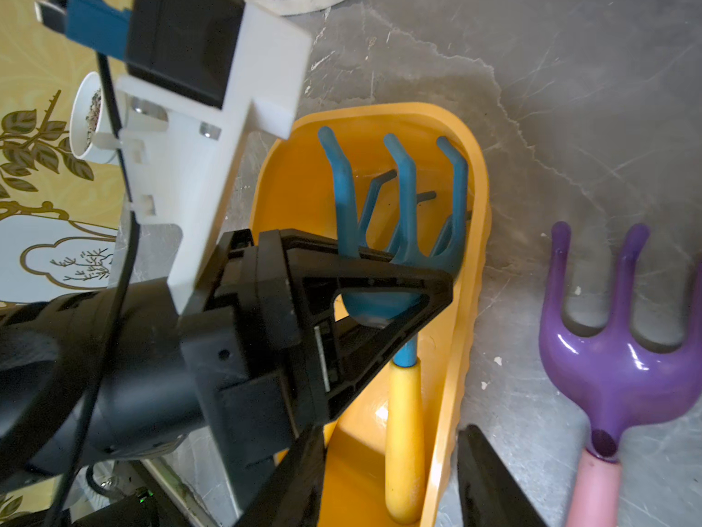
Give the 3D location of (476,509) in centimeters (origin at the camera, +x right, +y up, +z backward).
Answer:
(3.1, -5.6, -7.2)

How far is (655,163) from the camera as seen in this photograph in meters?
0.146

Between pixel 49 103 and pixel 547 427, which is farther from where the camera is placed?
pixel 49 103

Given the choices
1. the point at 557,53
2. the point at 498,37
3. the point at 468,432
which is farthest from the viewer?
the point at 498,37

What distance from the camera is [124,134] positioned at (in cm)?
10.3

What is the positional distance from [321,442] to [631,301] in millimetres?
167

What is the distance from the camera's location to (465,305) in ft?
0.455

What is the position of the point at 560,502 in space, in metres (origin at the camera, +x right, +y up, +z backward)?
(0.118, -0.125, -0.161)

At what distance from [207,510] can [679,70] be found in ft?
1.655

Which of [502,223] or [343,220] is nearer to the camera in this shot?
[343,220]

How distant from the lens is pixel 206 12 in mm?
90

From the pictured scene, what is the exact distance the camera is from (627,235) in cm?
15.1

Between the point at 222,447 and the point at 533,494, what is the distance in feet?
0.586

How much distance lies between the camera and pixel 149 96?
9.4cm

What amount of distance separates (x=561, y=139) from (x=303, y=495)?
0.209 m

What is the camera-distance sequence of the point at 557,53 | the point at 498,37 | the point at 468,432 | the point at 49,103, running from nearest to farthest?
the point at 468,432 < the point at 557,53 < the point at 498,37 < the point at 49,103

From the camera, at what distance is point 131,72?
3.65 inches

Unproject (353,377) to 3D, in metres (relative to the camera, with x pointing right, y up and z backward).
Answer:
(0.002, -0.044, -0.129)

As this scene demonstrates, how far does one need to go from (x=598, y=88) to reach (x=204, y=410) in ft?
0.779

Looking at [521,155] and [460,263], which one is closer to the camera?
[460,263]

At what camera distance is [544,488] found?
0.545 feet

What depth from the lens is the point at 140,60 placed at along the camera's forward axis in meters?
0.090

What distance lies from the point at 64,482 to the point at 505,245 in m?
0.220
